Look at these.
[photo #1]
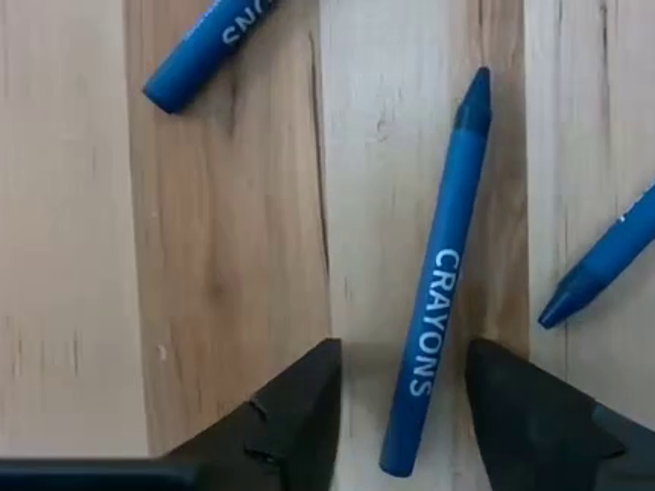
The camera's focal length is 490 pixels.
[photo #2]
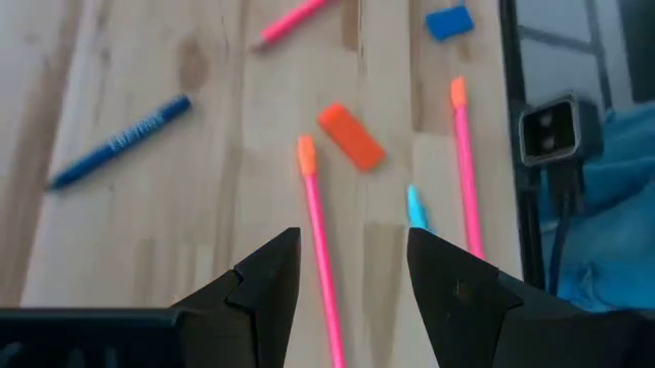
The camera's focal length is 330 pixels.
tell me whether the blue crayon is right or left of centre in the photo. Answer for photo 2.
left

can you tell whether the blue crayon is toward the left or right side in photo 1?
right

